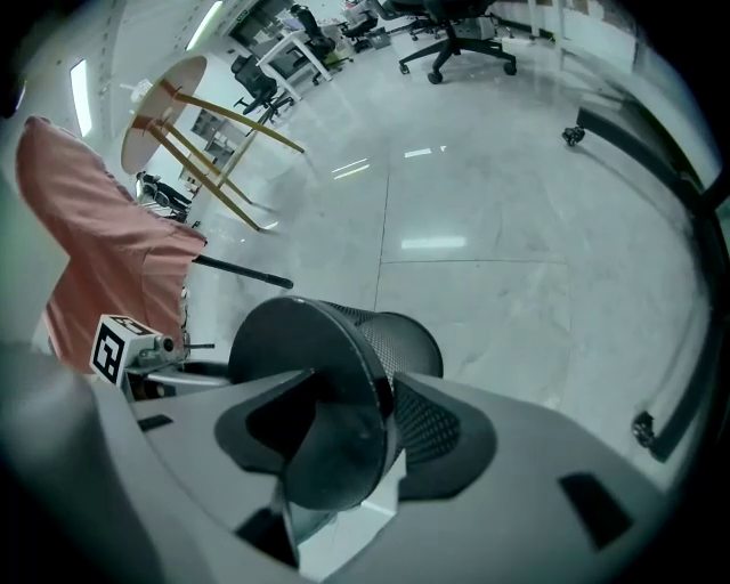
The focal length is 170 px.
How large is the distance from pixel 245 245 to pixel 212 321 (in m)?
0.55

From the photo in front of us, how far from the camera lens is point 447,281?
322mm

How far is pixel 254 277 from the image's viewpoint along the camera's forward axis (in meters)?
0.51

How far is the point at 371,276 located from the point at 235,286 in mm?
778

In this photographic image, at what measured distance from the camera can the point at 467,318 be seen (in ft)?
0.95

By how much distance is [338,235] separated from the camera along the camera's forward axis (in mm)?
494

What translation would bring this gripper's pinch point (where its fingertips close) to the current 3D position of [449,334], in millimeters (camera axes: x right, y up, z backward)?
(183, -27, -194)

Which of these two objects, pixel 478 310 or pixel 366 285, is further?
pixel 366 285

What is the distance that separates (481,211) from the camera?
306 millimetres

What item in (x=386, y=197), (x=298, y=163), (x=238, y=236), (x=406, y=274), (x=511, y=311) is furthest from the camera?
(x=238, y=236)

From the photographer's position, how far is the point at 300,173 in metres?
0.72

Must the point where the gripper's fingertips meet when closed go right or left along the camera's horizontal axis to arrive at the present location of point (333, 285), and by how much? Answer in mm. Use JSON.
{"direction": "left", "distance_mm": 58}

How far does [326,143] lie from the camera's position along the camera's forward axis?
0.68 metres

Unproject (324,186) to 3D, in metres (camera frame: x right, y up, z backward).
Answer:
(-0.125, 0.404, -0.589)

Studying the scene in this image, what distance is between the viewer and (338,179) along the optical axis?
559 millimetres

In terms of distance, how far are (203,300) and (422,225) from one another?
160.4 centimetres

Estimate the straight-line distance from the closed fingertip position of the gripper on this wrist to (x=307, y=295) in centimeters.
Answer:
42.7

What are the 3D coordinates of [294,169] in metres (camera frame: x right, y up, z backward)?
(-0.329, 0.651, -0.767)

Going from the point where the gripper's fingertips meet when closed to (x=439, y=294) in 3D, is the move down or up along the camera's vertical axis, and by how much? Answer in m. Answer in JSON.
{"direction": "up", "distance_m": 0.049}

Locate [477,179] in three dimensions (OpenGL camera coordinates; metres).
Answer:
(0.285, 0.269, -0.318)

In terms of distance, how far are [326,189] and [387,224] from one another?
0.32 meters

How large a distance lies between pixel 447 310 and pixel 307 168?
84.6 centimetres

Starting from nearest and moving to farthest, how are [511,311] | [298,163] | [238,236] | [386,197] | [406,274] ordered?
[511,311]
[406,274]
[386,197]
[298,163]
[238,236]

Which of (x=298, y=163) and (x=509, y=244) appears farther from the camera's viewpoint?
(x=298, y=163)

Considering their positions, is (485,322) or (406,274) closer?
(485,322)

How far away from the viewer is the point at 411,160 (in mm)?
421

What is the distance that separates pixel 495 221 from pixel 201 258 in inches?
29.28
